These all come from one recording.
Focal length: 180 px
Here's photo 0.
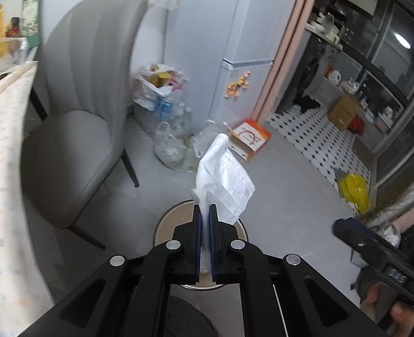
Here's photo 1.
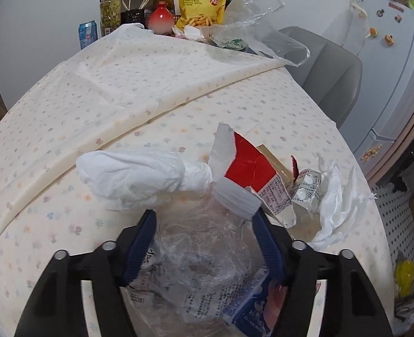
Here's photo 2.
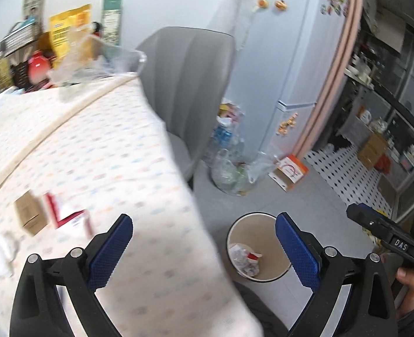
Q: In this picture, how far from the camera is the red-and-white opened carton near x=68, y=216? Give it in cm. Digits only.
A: 16.4
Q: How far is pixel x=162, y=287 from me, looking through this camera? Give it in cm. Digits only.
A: 14.1
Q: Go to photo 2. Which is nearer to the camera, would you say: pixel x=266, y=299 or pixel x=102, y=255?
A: pixel x=102, y=255
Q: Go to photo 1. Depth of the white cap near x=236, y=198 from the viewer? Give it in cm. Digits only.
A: 10.3
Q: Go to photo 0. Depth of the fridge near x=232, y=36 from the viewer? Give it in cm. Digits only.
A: 60.6
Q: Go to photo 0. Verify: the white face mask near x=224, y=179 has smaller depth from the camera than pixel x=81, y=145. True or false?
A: true
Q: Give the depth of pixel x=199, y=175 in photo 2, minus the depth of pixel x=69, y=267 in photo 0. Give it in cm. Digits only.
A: 63.4
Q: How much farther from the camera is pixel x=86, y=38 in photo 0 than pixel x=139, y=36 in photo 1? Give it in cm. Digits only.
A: 6.6
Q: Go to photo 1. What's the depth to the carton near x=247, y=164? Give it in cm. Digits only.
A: 12.2
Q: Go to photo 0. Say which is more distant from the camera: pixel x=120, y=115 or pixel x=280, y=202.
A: pixel x=280, y=202
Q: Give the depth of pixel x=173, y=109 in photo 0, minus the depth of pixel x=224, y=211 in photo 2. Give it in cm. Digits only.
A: -14.5
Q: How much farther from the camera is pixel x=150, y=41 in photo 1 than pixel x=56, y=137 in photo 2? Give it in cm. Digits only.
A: 8.8
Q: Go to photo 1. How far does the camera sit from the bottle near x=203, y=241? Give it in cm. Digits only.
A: 10.8
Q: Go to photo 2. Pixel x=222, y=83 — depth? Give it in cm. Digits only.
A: 50.8
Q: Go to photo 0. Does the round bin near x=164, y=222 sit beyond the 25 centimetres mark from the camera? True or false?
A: true
